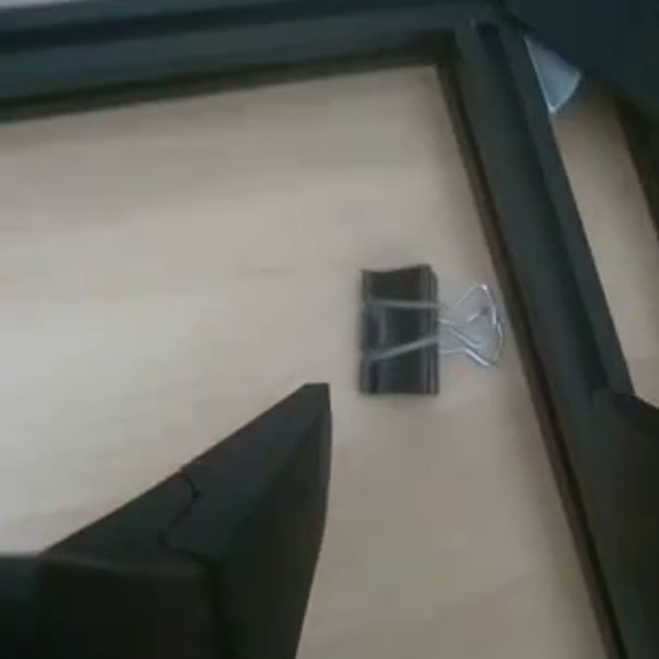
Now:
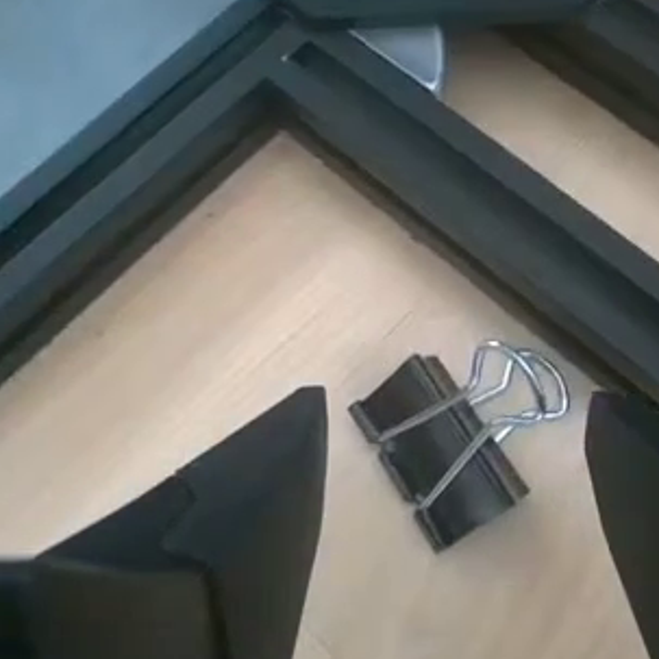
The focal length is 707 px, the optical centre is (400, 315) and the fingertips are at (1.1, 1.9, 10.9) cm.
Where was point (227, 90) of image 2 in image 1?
[418, 17]
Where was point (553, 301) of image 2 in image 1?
[533, 298]
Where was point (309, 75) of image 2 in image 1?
[481, 45]
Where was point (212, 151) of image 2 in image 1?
[374, 48]
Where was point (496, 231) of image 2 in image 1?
[528, 226]
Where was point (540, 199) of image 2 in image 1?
[570, 234]
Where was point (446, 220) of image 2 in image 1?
[502, 202]
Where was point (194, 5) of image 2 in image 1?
out of view
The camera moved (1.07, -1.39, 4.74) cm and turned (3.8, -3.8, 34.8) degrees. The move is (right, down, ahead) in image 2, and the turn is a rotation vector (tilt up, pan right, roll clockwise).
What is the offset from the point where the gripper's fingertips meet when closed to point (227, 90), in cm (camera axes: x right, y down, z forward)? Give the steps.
In image 1: (418, 17)
Lens distortion: small
Corrected for the turn = (418, 17) rotated by (-3.8, 3.8, -34.8) degrees = (306, 97)
Shift in x = 306 − 227 = 79 px
Pixels from centre = 306 − 400 = -94 px
Depth = (focal length × move right − pixels from centre × move ahead) ÷ shift = (707 × 1.07 − (-94) × 4.74) ÷ 79 = (756.49 − (-445.56)) ÷ 79 = 1202.05 ÷ 79 = 15.2 cm
Right of the camera = (x − centre x) × depth ÷ focal length = (227 − 400) × 15.2 ÷ 707 = -3.7 cm
Down from the camera = (y − centre y) × depth ÷ focal length = (90 − 315) × 15.2 ÷ 707 = -4.8 cm
Offset = (right, down, depth) − fingertips = (-3.7, -4.8, 15.2) − (1.1, 1.9, 10.9) = (-4.8, -6.7, 4.3) cm
Between the fingers? no
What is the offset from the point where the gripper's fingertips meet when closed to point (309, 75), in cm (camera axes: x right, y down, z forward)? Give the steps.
In image 1: (481, 45)
Lens distortion: small
Corrected for the turn = (481, 45) rotated by (-3.8, 3.8, -34.8) degrees = (371, 83)
Shift in x = 371 − 309 = 62 px
Pixels from centre = 371 − 400 = -29 px
Depth = (focal length × move right − pixels from centre × move ahead) ÷ shift = (707 × 1.07 − (-29) × 4.74) ÷ 62 = (756.49 − (-137.46)) ÷ 62 = 893.95 ÷ 62 = 14.4 cm
Right of the camera = (x − centre x) × depth ÷ focal length = (309 − 400) × 14.4 ÷ 707 = -1.9 cm
Down from the camera = (y − centre y) × depth ÷ focal length = (75 − 315) × 14.4 ÷ 707 = -4.9 cm
Offset = (right, down, depth) − fingertips = (-1.9, -4.9, 14.4) − (1.1, 1.9, 10.9) = (-3.0, -6.8, 3.5) cm
Between the fingers? no
